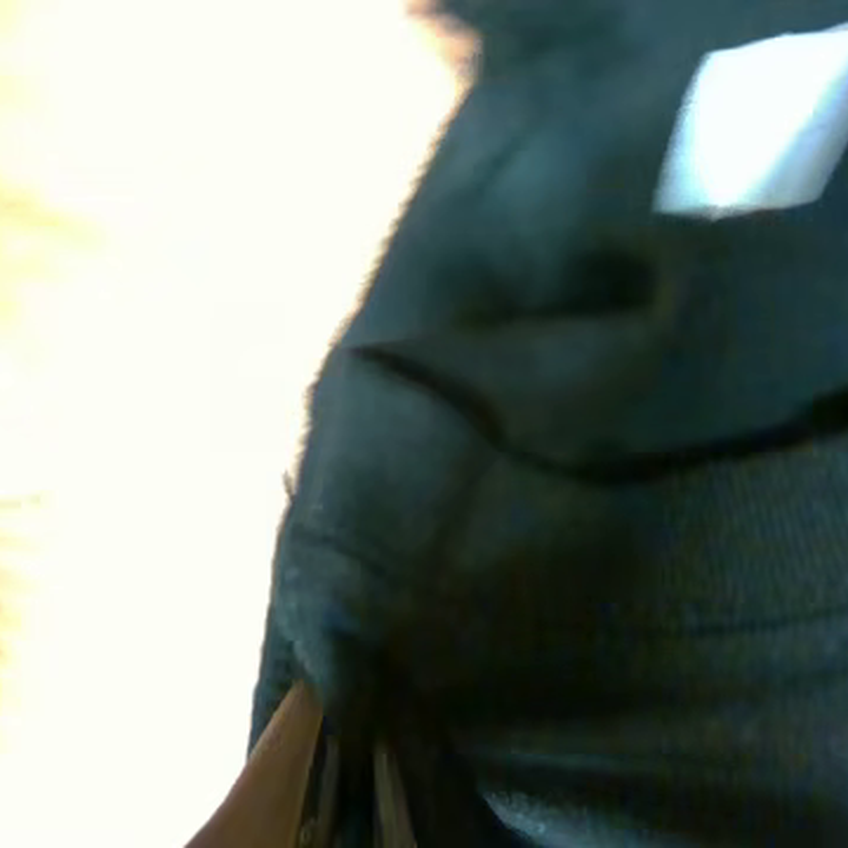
> Where's the white tag @ (780, 90) relative to the claw, left or right?
right
> Is the black cloth @ (698, 526) positioned to the left or right of the gripper in this frame?
right
> How far should I advance the hand so its fingertips are level with the white tag @ (780, 90)?
about 87 mm
> How far does the black cloth @ (698, 526) lie from the point of view of this shot?
about 161 mm
> wrist cam says up or down from the gripper axis for the white tag @ (780, 90)?
up
